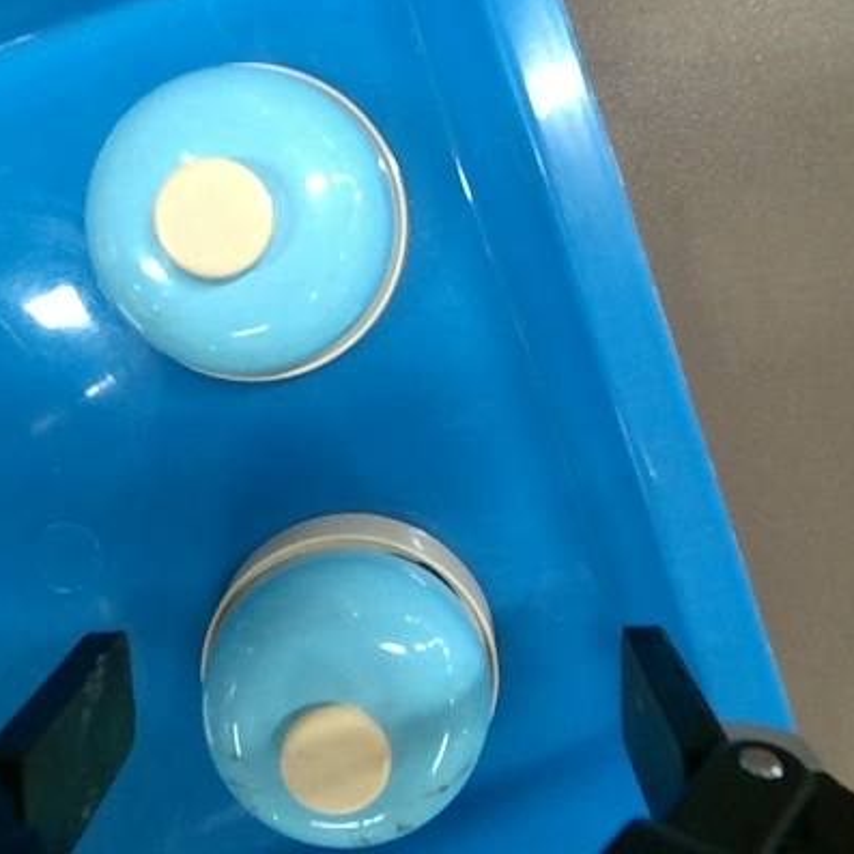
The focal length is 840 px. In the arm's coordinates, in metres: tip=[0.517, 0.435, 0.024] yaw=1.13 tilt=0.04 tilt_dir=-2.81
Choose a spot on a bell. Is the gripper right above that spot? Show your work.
Bell: at (351, 704)
Spot straight below the gripper: (376, 644)
Gap right in the image ≈ -0.004 m
Gap up in the image ≈ -0.004 m
Image right, in the arm's axes = (cos(yaw), sin(yaw)) = (cos(1.13), sin(1.13)) = (0.427, 0.904)
Image up, in the arm's axes = (-sin(yaw), cos(yaw)) = (-0.904, 0.427)
Move = gap right · image right + gap up · image up = -0.004 · (0.427, 0.904) + (-0.004) · (-0.904, 0.427) = (0.002, -0.005) m
Goal = tip + move = (0.517, 0.435) + (0.002, -0.005) = (0.519, 0.430) m
Distance to move = √(0.002² + (-0.005)²) = 0.005 m
Lined up (within 0.02 m)? 0.005 < 0.02, so yes
